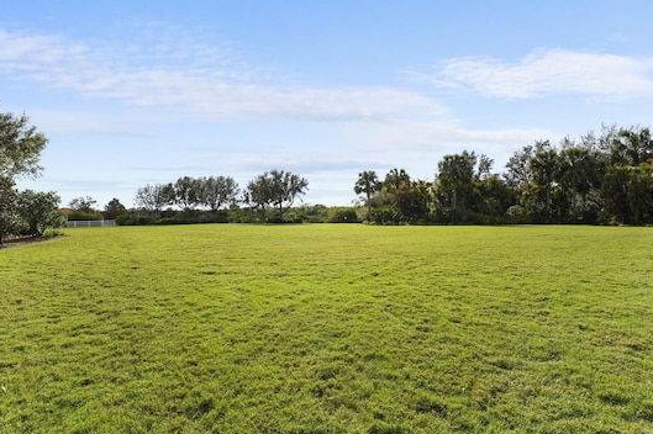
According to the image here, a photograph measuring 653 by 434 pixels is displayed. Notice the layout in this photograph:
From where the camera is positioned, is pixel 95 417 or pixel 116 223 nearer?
pixel 95 417

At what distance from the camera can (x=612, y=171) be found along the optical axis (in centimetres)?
3725

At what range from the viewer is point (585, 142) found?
181 feet

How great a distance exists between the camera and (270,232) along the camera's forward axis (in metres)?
29.0

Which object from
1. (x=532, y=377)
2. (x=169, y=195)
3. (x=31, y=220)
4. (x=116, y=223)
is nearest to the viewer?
(x=532, y=377)

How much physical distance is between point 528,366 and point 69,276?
9812 millimetres

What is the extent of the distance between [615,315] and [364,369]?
4.48 m

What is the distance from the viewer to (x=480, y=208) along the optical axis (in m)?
45.3

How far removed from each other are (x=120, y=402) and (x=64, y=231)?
30.2m

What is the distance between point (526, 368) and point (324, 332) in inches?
101

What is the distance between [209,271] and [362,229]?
22.2 metres

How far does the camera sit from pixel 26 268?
11.5 meters

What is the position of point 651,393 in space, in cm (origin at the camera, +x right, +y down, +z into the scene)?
(331, 181, 463)

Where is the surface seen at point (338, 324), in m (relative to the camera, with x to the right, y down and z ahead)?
(0.17, 1.60, 6.48)

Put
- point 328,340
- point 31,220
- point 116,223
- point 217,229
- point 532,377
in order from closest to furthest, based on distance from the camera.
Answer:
1. point 532,377
2. point 328,340
3. point 31,220
4. point 217,229
5. point 116,223

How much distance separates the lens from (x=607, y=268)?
11.0 m

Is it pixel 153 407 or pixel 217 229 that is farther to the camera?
pixel 217 229

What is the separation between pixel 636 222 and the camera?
116ft

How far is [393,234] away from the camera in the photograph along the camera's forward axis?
25066 millimetres

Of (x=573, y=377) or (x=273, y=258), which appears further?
(x=273, y=258)

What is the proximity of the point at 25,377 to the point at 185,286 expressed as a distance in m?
4.29

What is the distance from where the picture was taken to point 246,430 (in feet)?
12.8

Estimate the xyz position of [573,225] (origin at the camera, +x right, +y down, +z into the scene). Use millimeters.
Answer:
(20869, 671, 37842)
